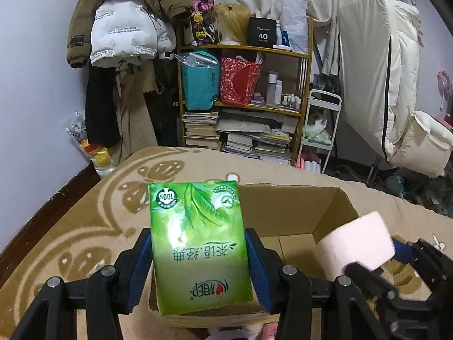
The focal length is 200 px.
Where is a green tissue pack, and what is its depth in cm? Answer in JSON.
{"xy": [199, 248], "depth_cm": 9.6}
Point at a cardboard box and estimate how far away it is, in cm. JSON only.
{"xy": [293, 216], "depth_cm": 26.3}
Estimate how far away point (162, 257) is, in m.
0.093
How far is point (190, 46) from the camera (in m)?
0.830
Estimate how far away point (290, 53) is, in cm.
72.5
